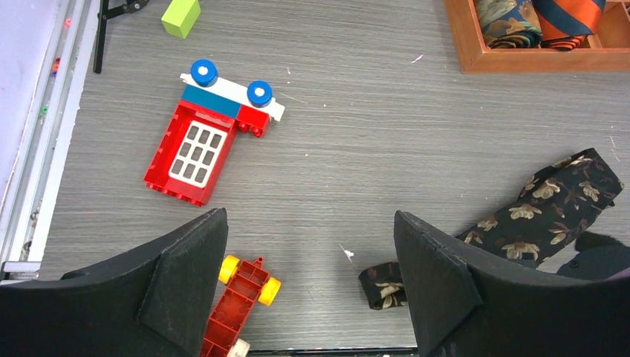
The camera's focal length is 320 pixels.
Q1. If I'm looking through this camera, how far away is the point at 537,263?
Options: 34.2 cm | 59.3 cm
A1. 34.2 cm

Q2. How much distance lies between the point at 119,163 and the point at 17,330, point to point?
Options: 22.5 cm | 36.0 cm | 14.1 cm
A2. 36.0 cm

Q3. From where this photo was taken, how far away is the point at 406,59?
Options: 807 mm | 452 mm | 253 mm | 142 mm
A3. 452 mm

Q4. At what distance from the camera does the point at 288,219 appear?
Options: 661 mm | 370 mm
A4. 370 mm

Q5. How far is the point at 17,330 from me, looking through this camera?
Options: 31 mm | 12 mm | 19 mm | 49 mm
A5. 49 mm

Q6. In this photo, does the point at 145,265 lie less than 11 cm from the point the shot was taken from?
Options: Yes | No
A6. Yes

